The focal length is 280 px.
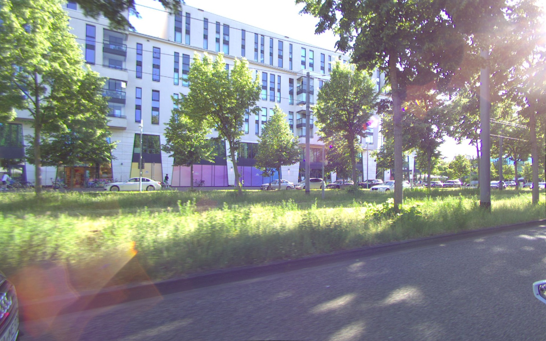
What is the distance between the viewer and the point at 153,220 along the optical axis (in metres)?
6.63

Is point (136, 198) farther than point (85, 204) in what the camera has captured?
Yes

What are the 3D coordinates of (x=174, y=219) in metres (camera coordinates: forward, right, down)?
(6.09, -2.19, 0.99)

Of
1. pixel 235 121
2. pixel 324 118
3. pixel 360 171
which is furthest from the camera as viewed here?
pixel 360 171

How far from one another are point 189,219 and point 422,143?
2929 cm

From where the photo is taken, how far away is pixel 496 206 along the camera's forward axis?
11.1 metres

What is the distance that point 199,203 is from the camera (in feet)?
44.3

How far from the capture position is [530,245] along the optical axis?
6165 mm

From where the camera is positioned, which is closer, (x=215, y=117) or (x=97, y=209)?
(x=97, y=209)

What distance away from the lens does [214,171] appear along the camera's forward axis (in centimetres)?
4248

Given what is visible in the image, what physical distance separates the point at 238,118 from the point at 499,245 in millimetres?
12455

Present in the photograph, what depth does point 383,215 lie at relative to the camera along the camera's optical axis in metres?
7.68

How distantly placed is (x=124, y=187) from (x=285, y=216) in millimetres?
23282

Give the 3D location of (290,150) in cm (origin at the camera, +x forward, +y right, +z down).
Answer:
(3155, 170, -236)

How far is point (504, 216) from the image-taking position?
29.3 feet

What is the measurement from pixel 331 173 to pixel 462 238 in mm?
47735

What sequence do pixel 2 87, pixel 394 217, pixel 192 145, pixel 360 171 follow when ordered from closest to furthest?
pixel 394 217 < pixel 2 87 < pixel 192 145 < pixel 360 171

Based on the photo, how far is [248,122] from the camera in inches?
1783

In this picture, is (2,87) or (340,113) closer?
(2,87)

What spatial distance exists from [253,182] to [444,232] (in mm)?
39840

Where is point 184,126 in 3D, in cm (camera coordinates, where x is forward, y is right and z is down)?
(2574, -837, -406)

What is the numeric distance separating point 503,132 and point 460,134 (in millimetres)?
10193

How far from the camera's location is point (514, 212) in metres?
9.59
